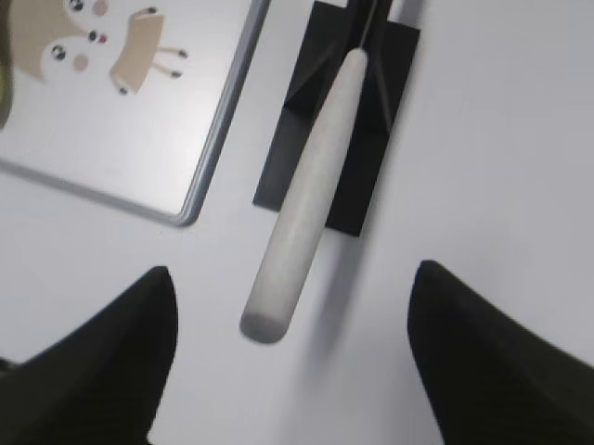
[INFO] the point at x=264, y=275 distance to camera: 17 centimetres
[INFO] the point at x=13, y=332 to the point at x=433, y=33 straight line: 36 centimetres
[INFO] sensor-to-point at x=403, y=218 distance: 32 centimetres
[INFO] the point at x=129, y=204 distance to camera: 32 centimetres
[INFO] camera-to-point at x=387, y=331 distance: 32 centimetres
